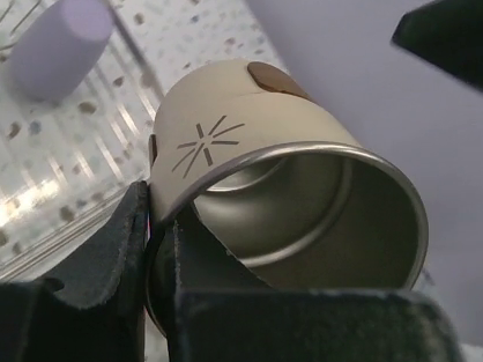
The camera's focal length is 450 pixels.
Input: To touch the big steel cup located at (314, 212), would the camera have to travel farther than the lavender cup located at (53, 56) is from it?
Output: no
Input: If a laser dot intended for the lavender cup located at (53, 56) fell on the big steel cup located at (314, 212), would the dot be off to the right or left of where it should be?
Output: right
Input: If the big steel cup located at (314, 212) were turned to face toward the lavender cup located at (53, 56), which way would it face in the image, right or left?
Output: left
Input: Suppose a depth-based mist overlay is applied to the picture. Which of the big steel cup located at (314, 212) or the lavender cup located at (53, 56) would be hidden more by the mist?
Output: the lavender cup
